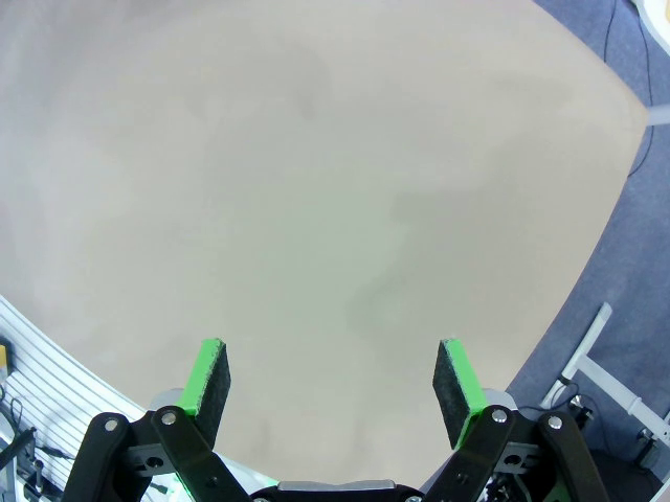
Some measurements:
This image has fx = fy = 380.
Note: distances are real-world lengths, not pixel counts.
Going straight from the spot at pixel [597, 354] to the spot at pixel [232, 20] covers 1.76 m.
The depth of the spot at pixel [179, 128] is 0.33 m.
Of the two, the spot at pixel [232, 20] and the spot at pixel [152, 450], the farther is the spot at pixel [232, 20].
